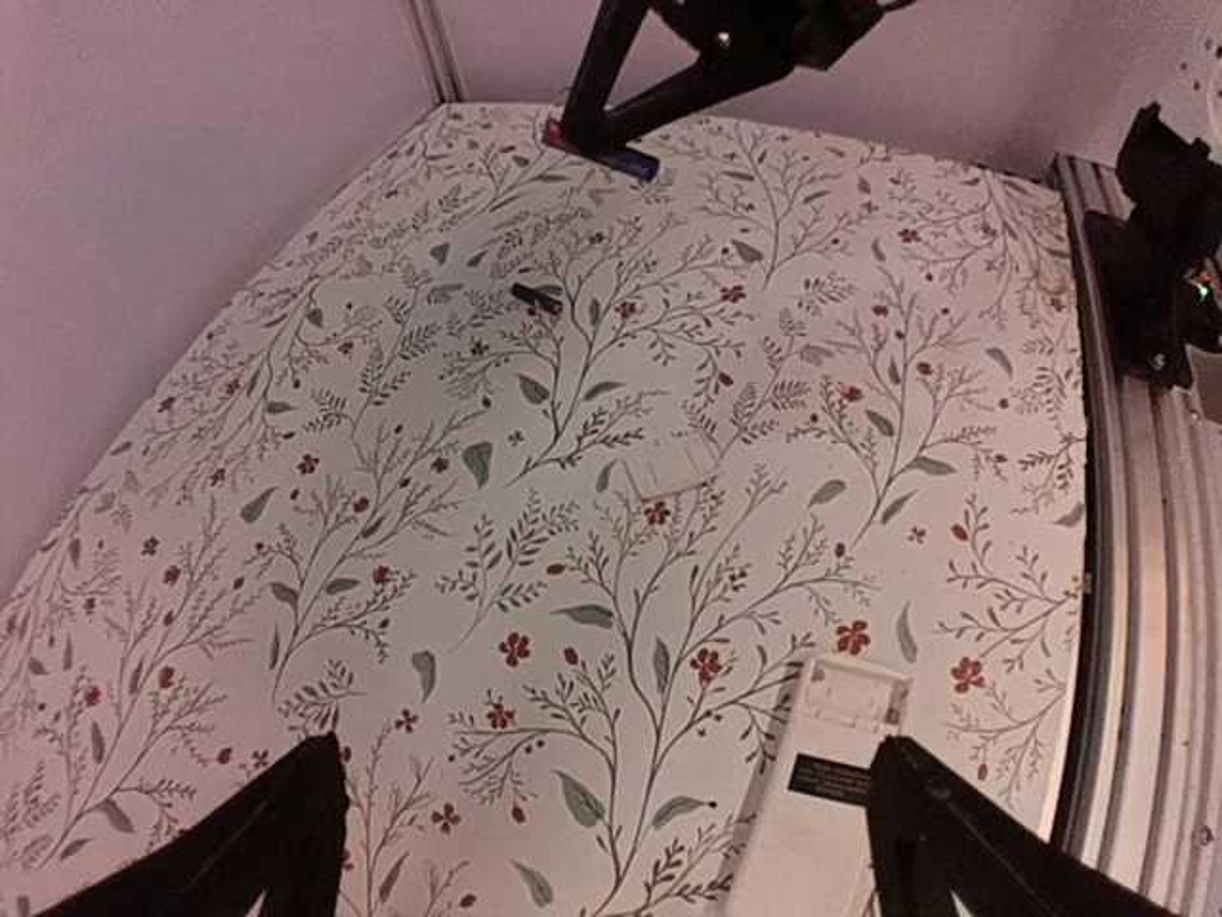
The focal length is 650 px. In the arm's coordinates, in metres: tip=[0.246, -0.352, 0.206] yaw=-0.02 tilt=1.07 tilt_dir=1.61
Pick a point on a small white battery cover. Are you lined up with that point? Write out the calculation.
Small white battery cover: pixel (673, 469)
Where the gripper would land if lowered vertically: (664, 828)
Error right in the image ~ 0.013 m
Error up in the image ~ 0.192 m
Image right, in the arm's axes = (cos(yaw), sin(yaw)) = (cos(-0.02), sin(-0.02)) = (1.000, -0.020)
Image up, in the arm's axes = (-sin(yaw), cos(yaw)) = (0.020, 1.000)
Move = error right * image right + error up * image up = 0.013 * (1.000, -0.020) + 0.192 * (0.020, 1.000) = (0.017, 0.192) m
Goal = tip + move = (0.246, -0.352) + (0.017, 0.192) = (0.263, -0.160) m
Length of the move = sqrt(0.017**2 + 0.192**2) = 0.193 m
Lined up (within 0.02 m)? 0.193 >= 0.02, so no
